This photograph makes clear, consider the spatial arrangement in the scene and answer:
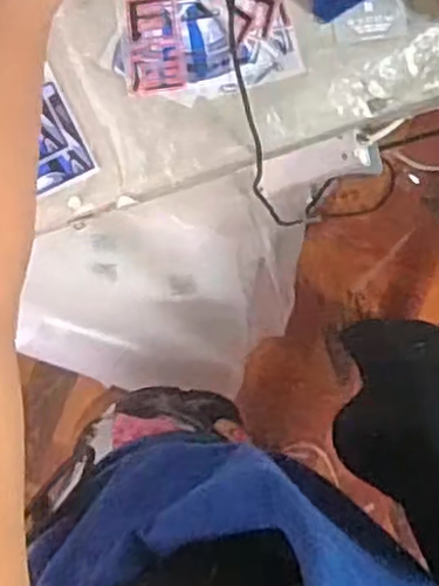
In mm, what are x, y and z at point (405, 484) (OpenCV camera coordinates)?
(122, 122, 532)

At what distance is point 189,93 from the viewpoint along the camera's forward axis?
1.893ft

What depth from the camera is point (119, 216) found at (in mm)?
937

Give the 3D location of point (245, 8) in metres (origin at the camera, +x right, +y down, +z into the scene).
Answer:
(0.020, -0.219, 0.577)

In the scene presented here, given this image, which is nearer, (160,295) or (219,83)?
(219,83)

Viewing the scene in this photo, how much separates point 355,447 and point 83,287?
18.59 inches

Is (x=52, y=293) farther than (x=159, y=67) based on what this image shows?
Yes

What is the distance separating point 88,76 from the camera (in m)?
0.564

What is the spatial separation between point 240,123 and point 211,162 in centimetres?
3.7

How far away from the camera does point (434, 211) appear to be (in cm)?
138.4

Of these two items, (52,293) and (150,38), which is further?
(52,293)

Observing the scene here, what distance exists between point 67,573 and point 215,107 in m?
0.326

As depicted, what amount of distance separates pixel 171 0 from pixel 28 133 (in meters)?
0.226

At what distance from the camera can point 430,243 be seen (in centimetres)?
139.3

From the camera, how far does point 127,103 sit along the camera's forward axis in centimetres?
57.2

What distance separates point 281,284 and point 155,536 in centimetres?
47.8

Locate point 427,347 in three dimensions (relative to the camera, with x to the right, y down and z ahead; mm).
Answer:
(138, 35, 527)

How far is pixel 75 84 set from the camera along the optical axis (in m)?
0.564

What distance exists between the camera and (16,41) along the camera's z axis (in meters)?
0.403

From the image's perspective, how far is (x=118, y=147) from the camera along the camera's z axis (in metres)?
0.573

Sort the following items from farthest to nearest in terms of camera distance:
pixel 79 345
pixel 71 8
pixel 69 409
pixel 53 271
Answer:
pixel 69 409, pixel 53 271, pixel 79 345, pixel 71 8

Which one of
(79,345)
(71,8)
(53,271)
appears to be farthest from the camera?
(53,271)

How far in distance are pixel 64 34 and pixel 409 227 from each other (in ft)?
3.092
